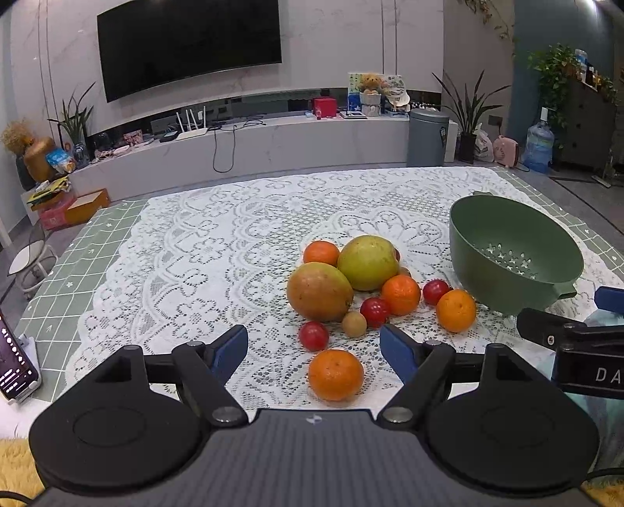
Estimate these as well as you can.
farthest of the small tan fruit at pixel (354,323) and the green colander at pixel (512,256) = green colander
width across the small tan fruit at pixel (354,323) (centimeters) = 2.5
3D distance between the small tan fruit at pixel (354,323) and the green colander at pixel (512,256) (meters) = 0.294
